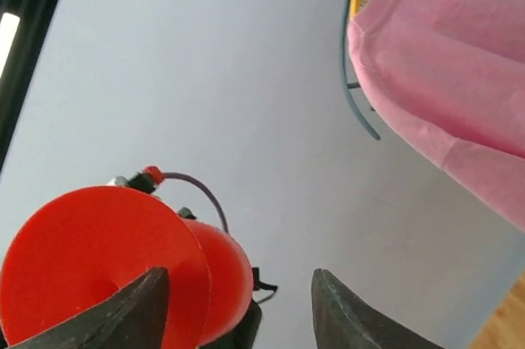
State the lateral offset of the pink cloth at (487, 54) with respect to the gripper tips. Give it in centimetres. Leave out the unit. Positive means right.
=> 21.1
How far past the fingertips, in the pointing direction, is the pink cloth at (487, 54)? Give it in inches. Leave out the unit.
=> 11.2
